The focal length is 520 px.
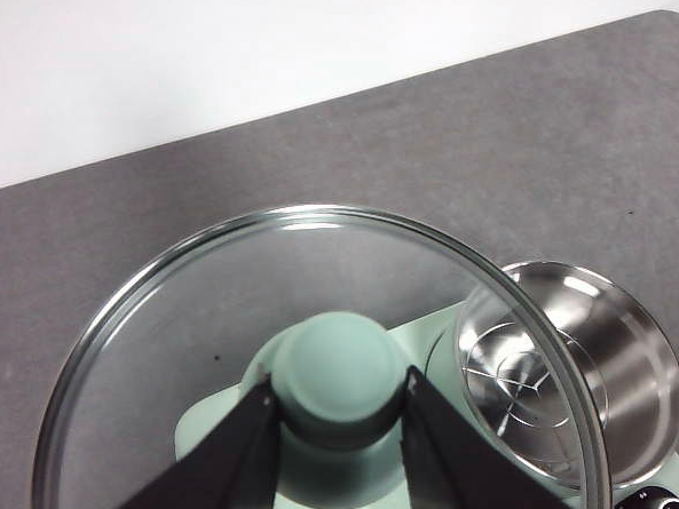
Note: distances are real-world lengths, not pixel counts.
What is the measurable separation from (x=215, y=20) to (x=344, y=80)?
189mm

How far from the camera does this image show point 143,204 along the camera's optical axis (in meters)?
0.54

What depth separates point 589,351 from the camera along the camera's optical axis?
1.298 feet

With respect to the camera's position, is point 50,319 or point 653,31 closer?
point 50,319

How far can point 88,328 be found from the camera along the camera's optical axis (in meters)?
0.16

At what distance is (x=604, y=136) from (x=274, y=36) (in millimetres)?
427

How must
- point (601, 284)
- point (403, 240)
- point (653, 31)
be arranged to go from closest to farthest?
point (403, 240) < point (601, 284) < point (653, 31)

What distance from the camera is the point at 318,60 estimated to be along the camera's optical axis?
0.59 meters

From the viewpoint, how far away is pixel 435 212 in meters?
0.57

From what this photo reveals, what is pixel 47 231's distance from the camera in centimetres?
51.3

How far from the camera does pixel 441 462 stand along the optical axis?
0.08 m

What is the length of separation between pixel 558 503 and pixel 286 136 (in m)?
0.57

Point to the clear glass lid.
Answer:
(196, 332)

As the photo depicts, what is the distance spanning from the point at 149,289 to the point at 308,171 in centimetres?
43.3

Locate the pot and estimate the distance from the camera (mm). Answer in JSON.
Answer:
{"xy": [628, 382], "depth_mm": 368}

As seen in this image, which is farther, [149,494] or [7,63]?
[7,63]

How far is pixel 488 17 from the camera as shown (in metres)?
0.66

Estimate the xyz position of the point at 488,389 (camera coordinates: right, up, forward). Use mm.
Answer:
(109, -99, 379)

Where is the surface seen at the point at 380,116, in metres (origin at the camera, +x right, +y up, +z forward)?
(0.050, 0.170, 0.640)
